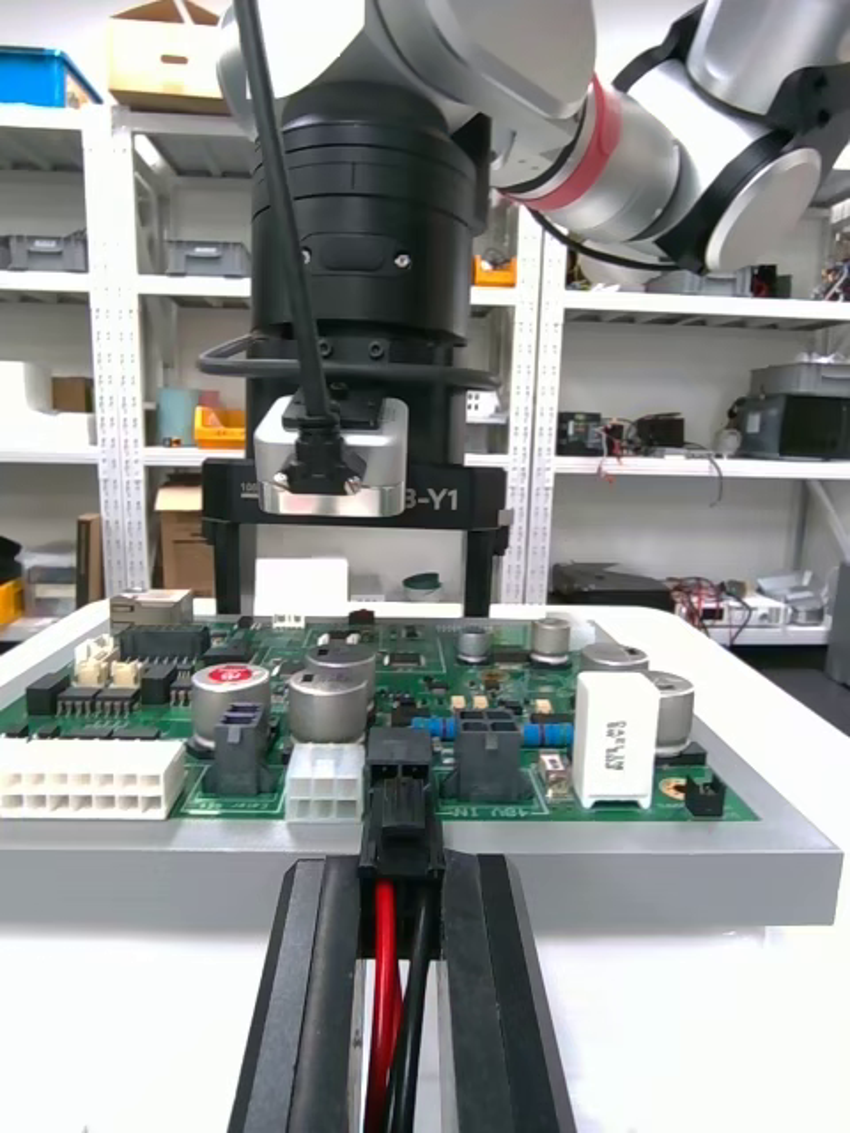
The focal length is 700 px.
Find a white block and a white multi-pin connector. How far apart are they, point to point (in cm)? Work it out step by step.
White block: at (617, 737), depth ≈ 15.3 cm
White multi-pin connector: at (91, 776), depth ≈ 13.8 cm
Gap across the image ≈ 10.9 cm
Depth gap = 15.3 − 13.8 = 1.5 cm
Straight-line distance = √(gap across the image² + depth gap²) = √(10.9² + 1.5²) = 11.0 cm
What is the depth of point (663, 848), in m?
0.132
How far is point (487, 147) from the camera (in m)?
0.279
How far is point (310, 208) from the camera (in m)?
0.246
